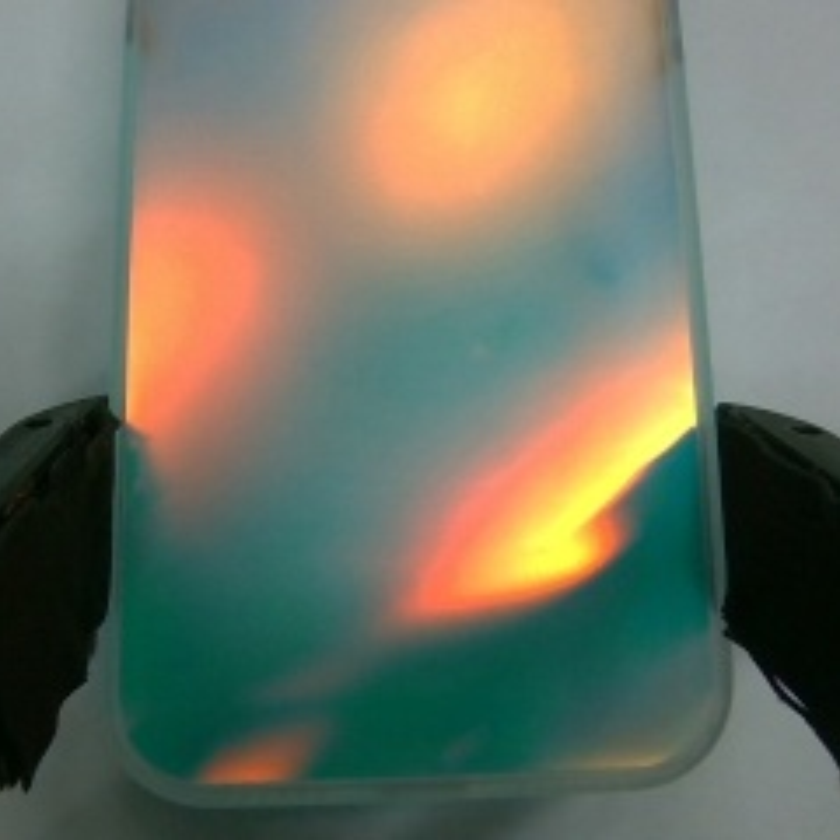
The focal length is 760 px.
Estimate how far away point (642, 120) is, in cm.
9.1
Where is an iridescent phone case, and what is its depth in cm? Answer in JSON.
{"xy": [418, 470], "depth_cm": 8.3}
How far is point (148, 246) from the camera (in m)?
0.088
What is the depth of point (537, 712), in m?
0.082
